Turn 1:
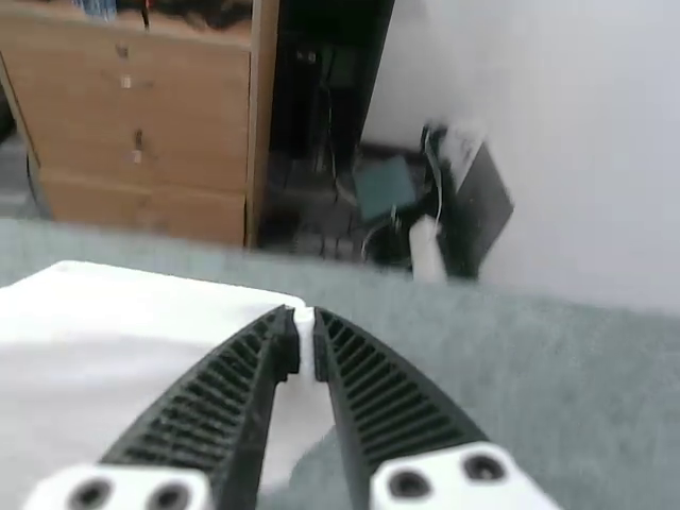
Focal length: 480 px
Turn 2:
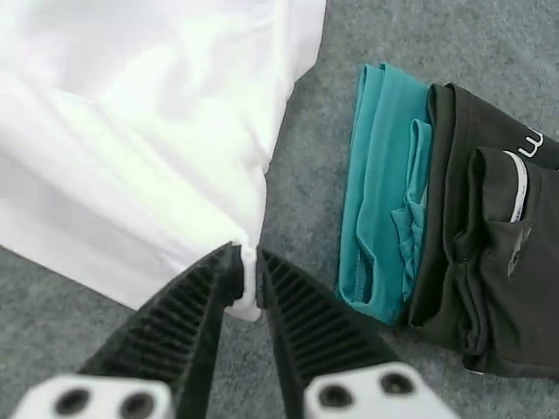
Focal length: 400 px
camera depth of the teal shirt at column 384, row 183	22.4 cm
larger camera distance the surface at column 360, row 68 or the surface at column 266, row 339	the surface at column 360, row 68
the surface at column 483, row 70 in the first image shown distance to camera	145.3 cm
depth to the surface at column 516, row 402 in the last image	24.9 cm
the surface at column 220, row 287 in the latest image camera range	10.9 cm
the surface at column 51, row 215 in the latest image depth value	15.4 cm
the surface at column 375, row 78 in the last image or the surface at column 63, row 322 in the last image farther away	the surface at column 375, row 78 in the last image
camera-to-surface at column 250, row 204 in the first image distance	124.4 cm
